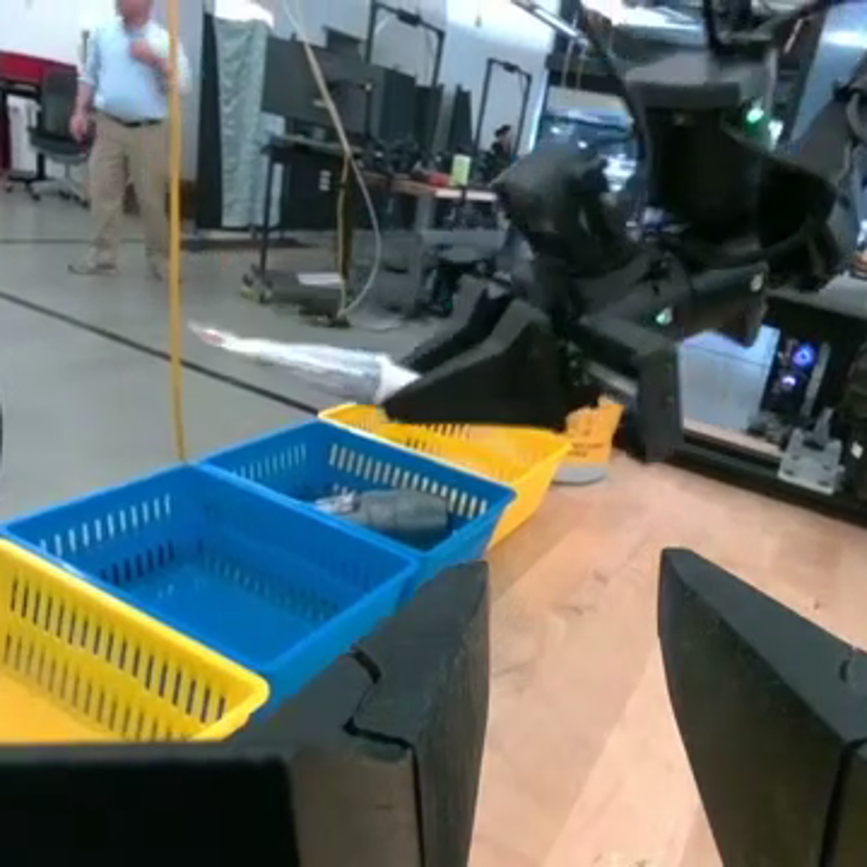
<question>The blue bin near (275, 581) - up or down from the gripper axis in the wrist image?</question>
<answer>down</answer>
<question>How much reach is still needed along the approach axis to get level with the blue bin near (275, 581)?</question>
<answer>26.8 centimetres</answer>
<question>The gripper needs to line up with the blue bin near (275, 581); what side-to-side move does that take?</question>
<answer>left 12.9 centimetres</answer>
